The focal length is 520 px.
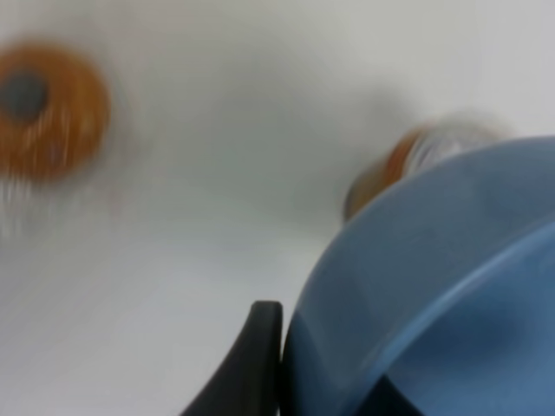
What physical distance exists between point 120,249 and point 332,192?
12.6 centimetres

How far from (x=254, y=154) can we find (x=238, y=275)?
2.81 inches

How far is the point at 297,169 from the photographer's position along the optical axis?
12.26 inches

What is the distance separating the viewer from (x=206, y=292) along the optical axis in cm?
29.4

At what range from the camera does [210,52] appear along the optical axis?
311mm

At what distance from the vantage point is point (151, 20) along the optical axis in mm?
308

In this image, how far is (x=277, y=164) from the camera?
0.310 meters

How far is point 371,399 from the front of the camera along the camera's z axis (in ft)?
0.292

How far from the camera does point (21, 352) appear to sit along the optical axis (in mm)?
276

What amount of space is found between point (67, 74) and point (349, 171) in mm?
163

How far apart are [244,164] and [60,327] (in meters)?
0.134

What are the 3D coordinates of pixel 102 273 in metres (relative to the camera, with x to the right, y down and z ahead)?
(-0.095, 0.034, 0.287)

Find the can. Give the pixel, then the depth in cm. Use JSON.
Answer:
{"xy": [408, 165], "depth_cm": 23.5}

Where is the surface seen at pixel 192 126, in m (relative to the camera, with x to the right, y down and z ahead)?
(-0.048, -0.049, 0.305)

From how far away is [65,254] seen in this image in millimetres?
286

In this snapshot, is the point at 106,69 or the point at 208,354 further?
the point at 106,69

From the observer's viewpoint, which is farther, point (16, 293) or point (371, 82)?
point (371, 82)

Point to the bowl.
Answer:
(442, 287)

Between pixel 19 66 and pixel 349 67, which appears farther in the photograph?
pixel 349 67
